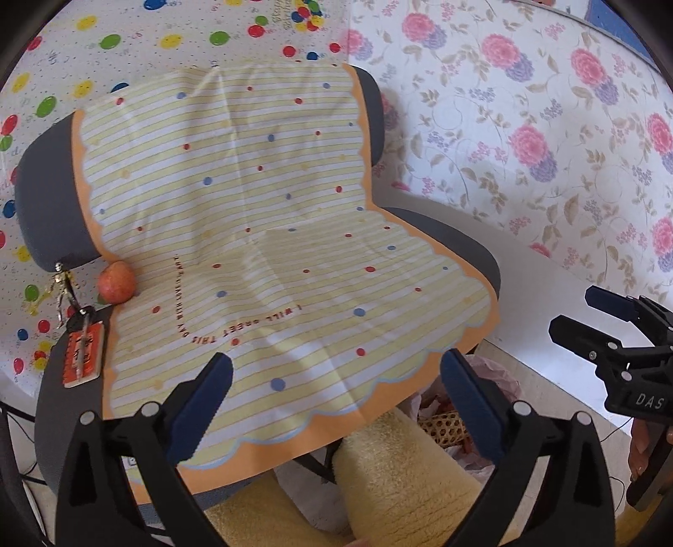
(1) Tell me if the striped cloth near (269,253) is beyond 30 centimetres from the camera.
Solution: Yes.
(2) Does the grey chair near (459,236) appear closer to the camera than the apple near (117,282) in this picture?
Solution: No.
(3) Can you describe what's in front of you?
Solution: A grey seat draped with a striped, dotted cloth holds a red fruit and a metal charm with a red tag, with patterned wallpaper behind and someone's fuzzy yellow-clad legs below.
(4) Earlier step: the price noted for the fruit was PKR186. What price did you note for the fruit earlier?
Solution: PKR186
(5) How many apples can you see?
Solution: I can see one apple.
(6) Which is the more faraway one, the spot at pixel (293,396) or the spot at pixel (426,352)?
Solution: Farther: the spot at pixel (426,352)
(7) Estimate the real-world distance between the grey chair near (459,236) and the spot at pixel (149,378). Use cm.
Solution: I get 56.5 centimetres.
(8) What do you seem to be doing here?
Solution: I seem to be getting ready to handle something on the cloth-covered seat, but the exact task isn't clear.
